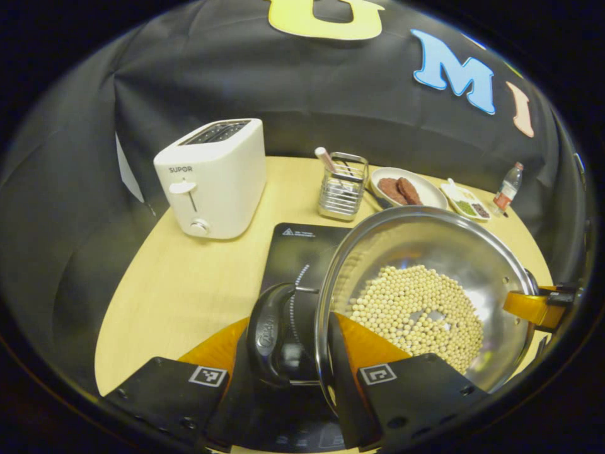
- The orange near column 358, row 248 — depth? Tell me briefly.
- No orange in view, so I can't say.
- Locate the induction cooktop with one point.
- column 296, row 246
